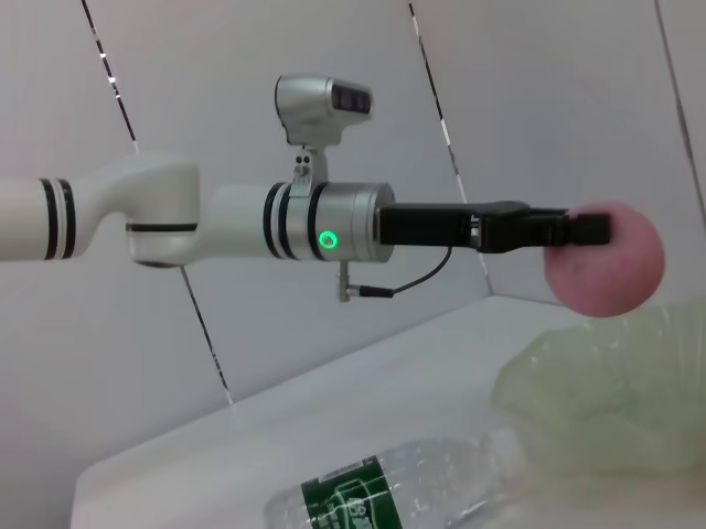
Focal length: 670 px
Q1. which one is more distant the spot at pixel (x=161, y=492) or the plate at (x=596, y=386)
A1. The spot at pixel (x=161, y=492) is farther.

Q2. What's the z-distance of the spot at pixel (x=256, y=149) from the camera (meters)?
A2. I'd say 0.858 meters.

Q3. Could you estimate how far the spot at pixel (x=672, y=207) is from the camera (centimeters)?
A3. It's 61.6 centimeters away.

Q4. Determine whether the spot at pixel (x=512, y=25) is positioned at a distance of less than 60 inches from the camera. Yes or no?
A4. yes

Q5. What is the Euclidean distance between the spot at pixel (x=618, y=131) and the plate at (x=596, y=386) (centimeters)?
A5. I get 25.5 centimeters.

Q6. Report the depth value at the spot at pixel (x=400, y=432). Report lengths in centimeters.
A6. 63.3 centimeters or so.

